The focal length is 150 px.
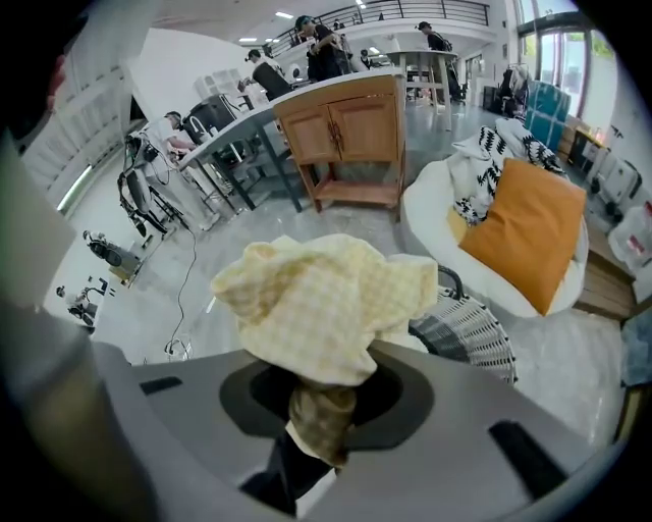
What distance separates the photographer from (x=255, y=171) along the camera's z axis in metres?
1.48

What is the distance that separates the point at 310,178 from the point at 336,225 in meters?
0.37

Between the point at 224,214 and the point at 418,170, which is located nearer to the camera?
the point at 418,170

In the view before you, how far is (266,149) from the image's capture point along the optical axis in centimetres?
80.8

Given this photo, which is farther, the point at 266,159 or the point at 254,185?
the point at 254,185

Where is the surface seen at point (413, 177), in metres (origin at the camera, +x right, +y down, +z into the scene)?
(0.614, -0.605, 0.973)

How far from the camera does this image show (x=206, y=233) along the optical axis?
160.7 cm

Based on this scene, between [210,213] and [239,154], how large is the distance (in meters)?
0.82

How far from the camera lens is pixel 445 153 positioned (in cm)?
73.0

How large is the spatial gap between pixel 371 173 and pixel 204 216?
1.90 meters

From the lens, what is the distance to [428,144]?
758 millimetres

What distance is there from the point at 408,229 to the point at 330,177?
0.78 metres

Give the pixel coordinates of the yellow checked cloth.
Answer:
(325,305)

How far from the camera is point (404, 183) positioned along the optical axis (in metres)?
1.03

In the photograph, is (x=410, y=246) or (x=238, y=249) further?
(x=238, y=249)

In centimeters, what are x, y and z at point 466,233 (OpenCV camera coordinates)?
(58.4, -11.3, 52.7)

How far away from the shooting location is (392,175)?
968 mm

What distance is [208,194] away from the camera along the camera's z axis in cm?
195.9
